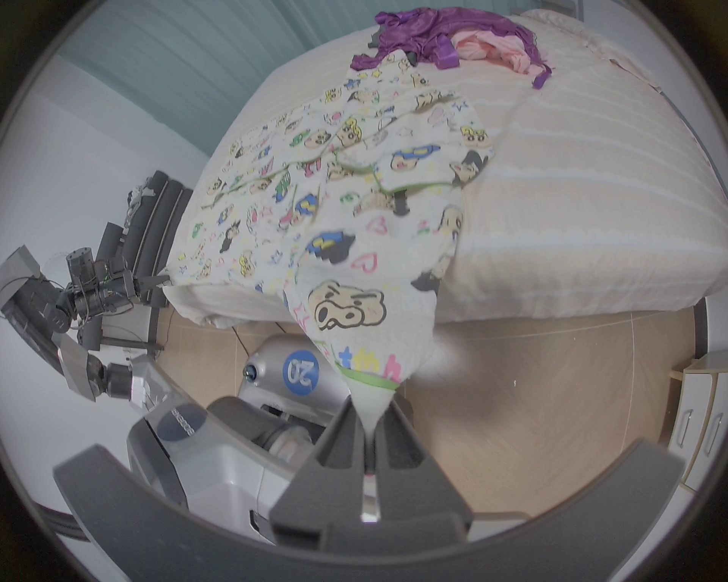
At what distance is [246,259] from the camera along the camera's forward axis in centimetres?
27.0

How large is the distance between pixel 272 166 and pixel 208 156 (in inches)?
93.96

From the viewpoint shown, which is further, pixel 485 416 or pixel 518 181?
pixel 485 416

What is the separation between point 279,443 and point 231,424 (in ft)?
0.297

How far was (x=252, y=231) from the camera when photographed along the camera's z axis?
272 millimetres

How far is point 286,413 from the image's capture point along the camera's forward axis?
0.386m

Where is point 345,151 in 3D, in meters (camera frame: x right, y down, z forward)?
(-0.027, -0.198, 0.241)

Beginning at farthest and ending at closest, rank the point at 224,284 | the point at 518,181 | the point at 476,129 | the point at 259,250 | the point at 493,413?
the point at 493,413 → the point at 224,284 → the point at 259,250 → the point at 476,129 → the point at 518,181

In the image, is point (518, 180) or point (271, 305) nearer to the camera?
point (518, 180)

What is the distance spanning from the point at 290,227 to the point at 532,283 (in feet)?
0.955

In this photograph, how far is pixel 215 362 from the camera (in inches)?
34.62

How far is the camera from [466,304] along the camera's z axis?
0.214m

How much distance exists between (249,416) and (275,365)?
154mm

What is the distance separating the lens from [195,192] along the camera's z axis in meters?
0.506

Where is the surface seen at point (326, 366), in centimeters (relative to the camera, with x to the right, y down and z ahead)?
(-7.5, 15.1, 37.5)

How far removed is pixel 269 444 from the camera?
0.707 ft

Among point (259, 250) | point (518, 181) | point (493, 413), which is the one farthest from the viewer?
point (493, 413)

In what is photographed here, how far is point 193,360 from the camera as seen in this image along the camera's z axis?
977 millimetres

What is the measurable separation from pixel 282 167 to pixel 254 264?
0.174 meters

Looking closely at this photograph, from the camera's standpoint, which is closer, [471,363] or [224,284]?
[224,284]

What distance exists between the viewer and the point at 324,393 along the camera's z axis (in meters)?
0.355

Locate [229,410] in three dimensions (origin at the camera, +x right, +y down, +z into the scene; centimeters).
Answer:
(-23.8, 21.0, 27.0)

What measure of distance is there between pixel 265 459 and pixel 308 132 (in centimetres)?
49.0
